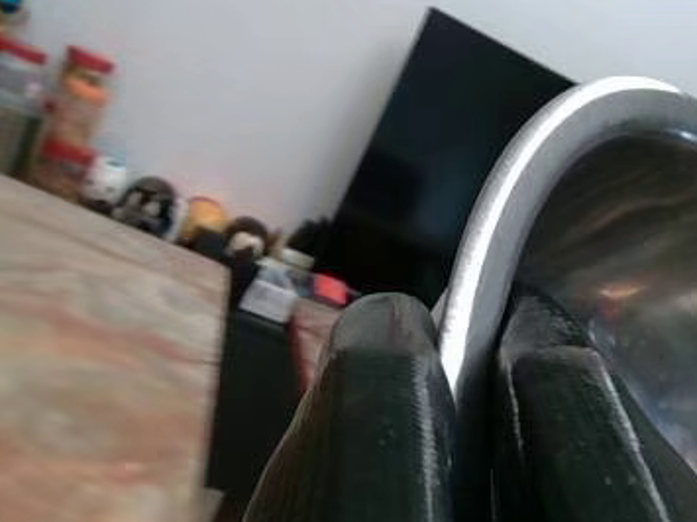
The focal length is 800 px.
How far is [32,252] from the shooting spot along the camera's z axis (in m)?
0.829

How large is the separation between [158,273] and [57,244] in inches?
4.35

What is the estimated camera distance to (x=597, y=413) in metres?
0.067

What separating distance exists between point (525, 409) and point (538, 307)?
22mm

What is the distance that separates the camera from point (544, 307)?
3.54 inches

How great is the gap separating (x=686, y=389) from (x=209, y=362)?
1.993 feet

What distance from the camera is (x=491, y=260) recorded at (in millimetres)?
88

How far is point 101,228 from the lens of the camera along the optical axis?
98.2cm

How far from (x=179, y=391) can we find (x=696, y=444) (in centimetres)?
52.3

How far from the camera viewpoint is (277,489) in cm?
6.5

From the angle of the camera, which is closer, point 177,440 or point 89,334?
point 177,440

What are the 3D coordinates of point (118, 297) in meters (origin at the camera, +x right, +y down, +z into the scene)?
(-0.225, 0.037, 0.800)

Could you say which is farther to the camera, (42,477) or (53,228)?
(53,228)

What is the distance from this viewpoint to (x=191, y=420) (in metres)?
0.600

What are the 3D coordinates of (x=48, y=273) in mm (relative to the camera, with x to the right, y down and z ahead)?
(-289, 13, 788)

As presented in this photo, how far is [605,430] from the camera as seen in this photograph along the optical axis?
0.216 feet

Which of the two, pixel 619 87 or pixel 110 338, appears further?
pixel 110 338
